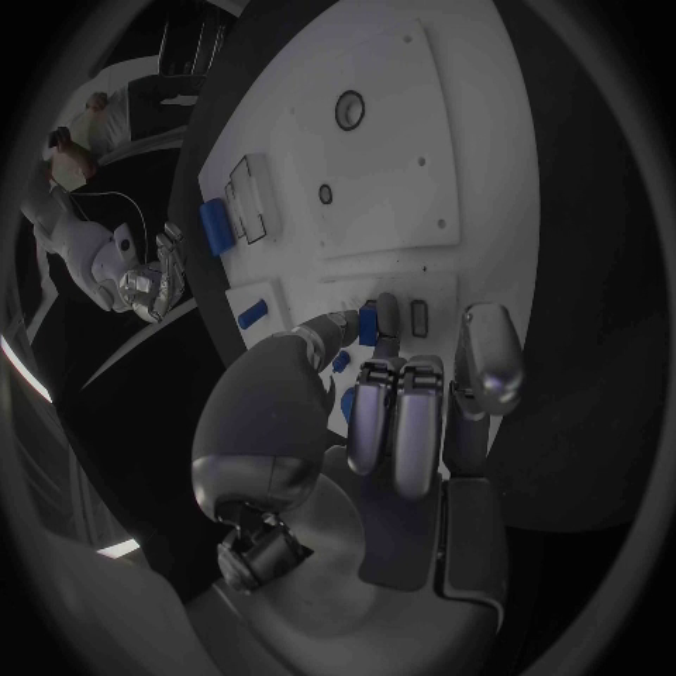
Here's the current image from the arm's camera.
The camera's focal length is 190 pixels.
> what is distance between the spot at x=207, y=192 and the spot at x=189, y=314
Answer in cm. Digits only.
138.9
> Is the spot at x=326, y=197 less than 8 centimeters away from where the picture was taken? (yes/no)
no
> I'm checking: the spot at x=207, y=192 further than 50 centimeters from the camera? (yes/no)
no
> Can you tell how far the spot at x=420, y=280 is from the camera in cm? Digits only.
11.6
